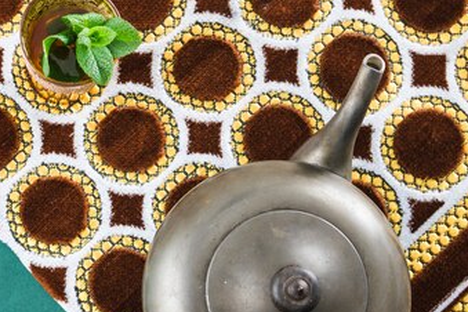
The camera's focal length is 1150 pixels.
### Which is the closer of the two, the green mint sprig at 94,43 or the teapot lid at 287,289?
the teapot lid

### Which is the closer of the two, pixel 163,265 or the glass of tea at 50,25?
pixel 163,265

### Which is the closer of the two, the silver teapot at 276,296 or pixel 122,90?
the silver teapot at 276,296

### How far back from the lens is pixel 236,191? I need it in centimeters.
65.7 cm

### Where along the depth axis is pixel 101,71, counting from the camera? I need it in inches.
29.3 in

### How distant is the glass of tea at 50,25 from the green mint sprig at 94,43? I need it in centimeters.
4.8 cm

